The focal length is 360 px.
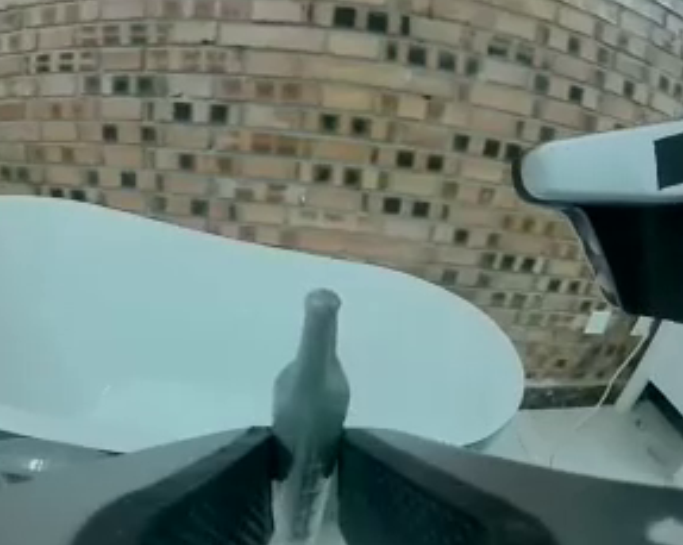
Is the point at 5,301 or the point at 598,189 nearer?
the point at 598,189

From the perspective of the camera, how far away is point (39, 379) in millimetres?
663

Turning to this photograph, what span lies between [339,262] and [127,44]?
761 millimetres

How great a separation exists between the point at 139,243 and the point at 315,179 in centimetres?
47.8

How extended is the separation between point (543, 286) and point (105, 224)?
1.259 meters

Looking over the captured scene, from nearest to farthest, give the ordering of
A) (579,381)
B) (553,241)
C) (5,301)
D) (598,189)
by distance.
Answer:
(598,189), (5,301), (553,241), (579,381)

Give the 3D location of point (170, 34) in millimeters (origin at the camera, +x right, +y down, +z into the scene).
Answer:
(-381, -545, 666)

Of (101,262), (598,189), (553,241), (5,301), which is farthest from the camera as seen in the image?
(553,241)

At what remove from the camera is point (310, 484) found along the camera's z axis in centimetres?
10.2

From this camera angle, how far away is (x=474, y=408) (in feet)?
1.934

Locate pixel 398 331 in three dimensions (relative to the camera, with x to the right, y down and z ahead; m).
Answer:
(0.142, 0.148, 0.891)

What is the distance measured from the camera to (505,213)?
3.056ft

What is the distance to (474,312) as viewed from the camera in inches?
33.05

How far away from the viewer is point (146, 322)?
831 mm

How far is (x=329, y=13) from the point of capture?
68.2 cm

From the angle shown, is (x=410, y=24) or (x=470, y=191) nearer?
(x=410, y=24)

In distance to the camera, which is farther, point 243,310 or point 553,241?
point 553,241

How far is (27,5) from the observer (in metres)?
0.569

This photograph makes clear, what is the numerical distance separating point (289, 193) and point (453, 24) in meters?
0.559

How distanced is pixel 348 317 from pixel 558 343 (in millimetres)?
786

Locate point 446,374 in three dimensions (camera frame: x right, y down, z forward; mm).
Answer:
(236, 229, 790)

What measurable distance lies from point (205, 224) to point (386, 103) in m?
0.542

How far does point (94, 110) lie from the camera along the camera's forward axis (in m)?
0.722
